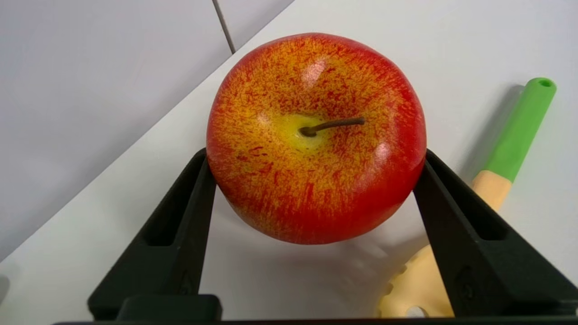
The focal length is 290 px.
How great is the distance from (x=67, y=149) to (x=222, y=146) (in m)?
0.171

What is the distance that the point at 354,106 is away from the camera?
0.297 ft

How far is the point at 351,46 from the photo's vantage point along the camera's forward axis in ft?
0.316

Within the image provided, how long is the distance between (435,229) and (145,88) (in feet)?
0.715

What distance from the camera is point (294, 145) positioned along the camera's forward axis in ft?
0.299

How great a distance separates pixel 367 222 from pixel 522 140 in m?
0.120

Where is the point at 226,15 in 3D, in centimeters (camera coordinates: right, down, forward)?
(-5.6, -12.7, 24.2)

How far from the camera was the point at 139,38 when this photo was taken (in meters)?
0.197

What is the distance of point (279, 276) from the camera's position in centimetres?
15.2

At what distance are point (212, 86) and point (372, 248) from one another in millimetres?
170

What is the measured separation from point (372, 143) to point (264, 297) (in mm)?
104

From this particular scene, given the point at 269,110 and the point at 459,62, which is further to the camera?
the point at 459,62

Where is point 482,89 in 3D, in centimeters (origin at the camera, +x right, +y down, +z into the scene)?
(12.3, -5.0, 18.7)

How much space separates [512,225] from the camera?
14.4 centimetres

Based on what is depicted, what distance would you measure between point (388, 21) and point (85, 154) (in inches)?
9.92

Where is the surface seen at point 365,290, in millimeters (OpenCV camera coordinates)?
(36, 61, 142)

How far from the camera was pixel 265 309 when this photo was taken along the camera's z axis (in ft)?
0.475

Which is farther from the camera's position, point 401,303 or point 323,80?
point 401,303

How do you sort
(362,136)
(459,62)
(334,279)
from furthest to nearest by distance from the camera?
(459,62) > (334,279) > (362,136)

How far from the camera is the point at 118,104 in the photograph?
0.210m

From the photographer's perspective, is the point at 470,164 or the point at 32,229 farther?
the point at 32,229

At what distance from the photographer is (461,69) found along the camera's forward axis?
19.8 centimetres

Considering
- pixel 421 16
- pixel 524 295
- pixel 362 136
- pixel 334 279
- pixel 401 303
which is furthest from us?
pixel 421 16
